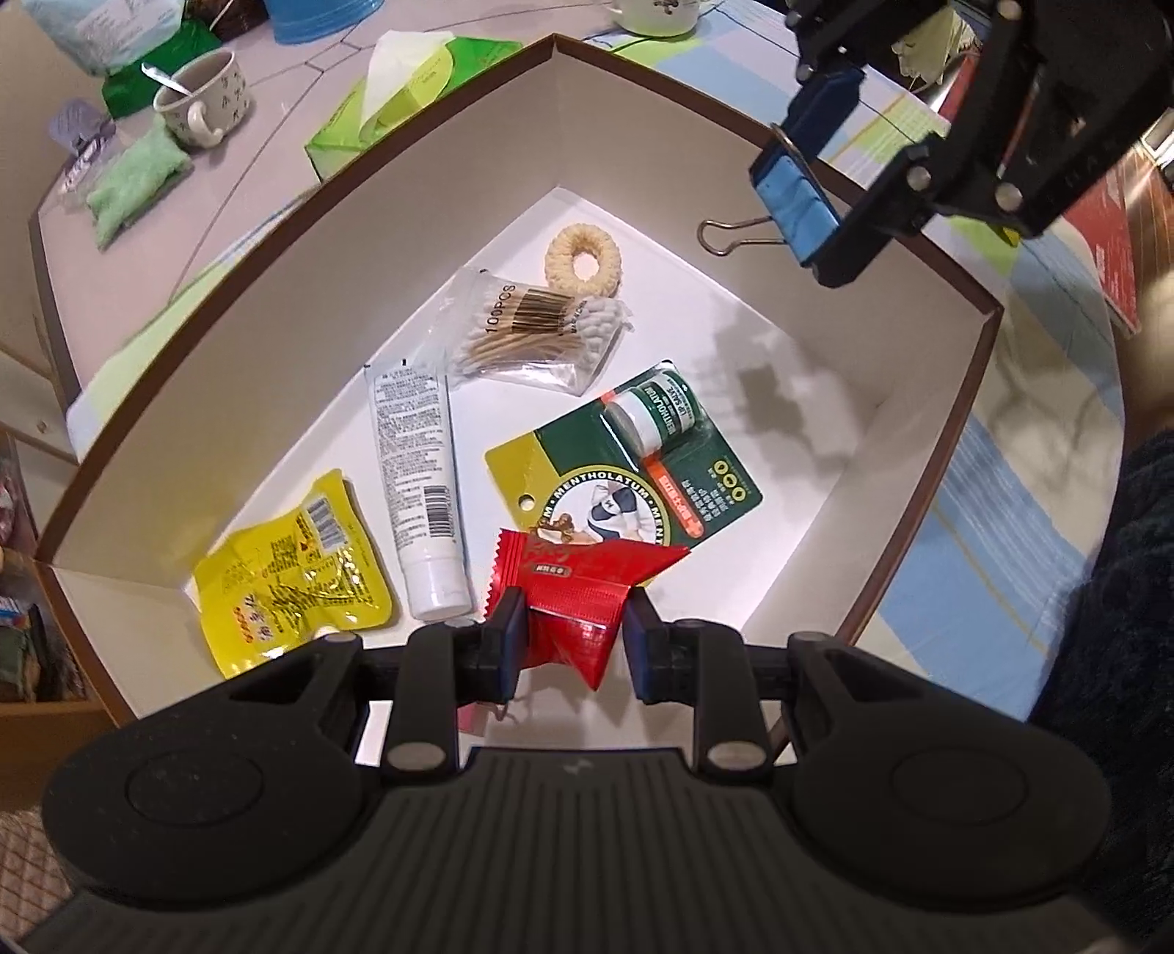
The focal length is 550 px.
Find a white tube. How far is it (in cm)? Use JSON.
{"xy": [409, 398], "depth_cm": 26.7}
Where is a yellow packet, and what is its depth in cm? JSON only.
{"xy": [295, 574], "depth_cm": 23.6}
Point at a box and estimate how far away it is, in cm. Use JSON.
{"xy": [841, 395], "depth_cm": 28.0}
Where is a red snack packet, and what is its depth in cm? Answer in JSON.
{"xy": [577, 588], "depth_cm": 13.8}
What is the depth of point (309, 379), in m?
0.25
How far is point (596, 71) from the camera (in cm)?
21.2
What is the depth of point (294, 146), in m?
0.34
